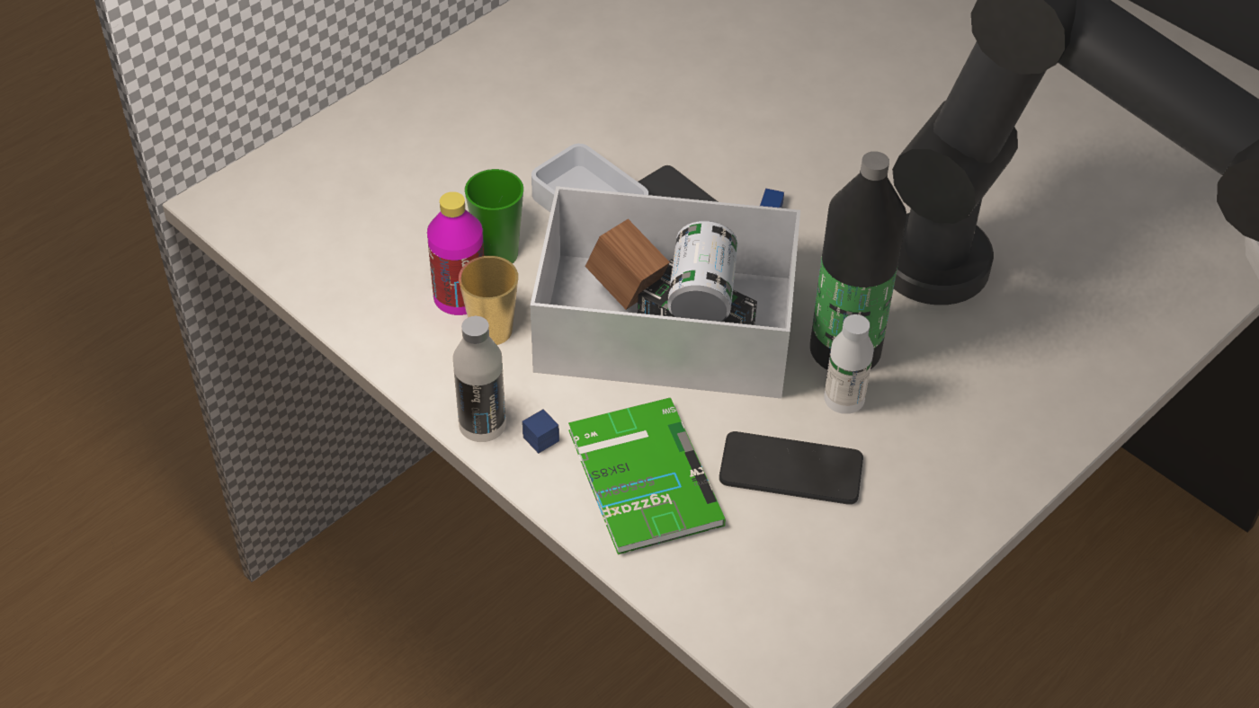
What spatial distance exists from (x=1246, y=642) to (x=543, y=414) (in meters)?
1.466

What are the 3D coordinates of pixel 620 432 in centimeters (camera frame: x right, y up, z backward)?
(-1.1, -9.1, -208.7)

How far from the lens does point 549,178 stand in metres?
2.370

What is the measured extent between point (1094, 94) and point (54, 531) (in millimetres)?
1842

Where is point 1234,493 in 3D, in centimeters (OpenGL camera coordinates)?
(103.1, -23.8, -306.4)

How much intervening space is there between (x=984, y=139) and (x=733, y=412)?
0.430 m

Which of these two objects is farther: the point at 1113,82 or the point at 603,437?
the point at 603,437

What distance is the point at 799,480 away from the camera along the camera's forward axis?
6.737 ft

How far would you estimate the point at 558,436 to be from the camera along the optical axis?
208.6 centimetres

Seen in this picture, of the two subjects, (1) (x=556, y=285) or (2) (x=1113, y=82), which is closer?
(2) (x=1113, y=82)

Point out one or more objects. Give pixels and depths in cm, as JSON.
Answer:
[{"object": "cup", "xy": [496, 210], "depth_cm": 218.4}, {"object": "can", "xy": [703, 271], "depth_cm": 208.5}]

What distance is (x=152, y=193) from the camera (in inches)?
91.34

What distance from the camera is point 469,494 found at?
3.122 metres

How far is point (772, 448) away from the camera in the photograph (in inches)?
81.99

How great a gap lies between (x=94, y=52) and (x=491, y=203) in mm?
1951

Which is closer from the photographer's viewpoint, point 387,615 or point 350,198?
point 350,198

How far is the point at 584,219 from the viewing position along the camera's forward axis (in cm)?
223.6

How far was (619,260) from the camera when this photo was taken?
213.8cm
